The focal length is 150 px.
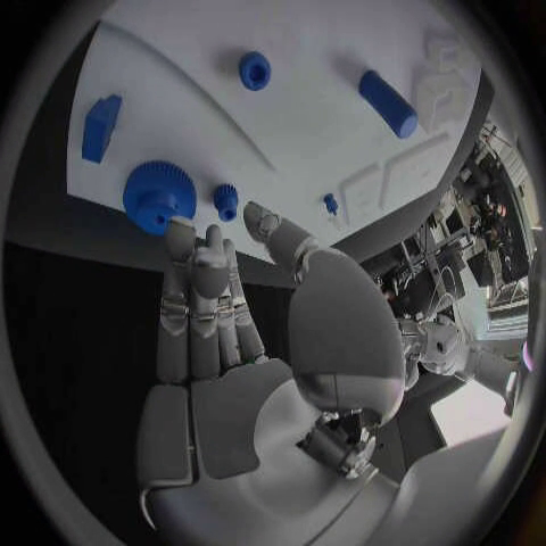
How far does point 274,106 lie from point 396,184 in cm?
21.3

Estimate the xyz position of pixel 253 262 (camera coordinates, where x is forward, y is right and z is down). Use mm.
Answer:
(295, -31, -16)

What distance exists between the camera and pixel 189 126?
0.071 metres

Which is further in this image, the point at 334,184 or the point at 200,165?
the point at 334,184

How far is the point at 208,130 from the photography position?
7.8 centimetres

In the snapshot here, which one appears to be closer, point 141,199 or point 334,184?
point 141,199

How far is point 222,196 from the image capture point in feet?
0.372

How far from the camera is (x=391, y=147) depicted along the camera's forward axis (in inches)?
4.32

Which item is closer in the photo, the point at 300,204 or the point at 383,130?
the point at 383,130

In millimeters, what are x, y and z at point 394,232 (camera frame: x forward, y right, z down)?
(387, 400, -102)

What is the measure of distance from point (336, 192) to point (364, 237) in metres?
0.244

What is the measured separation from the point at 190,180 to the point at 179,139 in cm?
2.9

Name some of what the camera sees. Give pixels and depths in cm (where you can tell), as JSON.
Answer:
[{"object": "large blue gear", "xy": [154, 193], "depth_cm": 8.5}, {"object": "small blue gear", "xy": [226, 201], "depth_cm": 11.2}, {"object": "blue ring", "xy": [254, 68]}, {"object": "blue block", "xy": [99, 126]}, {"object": "blue cylinder", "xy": [390, 102]}]

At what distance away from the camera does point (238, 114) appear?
6.8cm

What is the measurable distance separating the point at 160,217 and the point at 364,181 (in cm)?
20.7

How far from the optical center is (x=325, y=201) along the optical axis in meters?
0.170

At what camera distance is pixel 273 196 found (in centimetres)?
15.0

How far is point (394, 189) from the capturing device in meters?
0.176
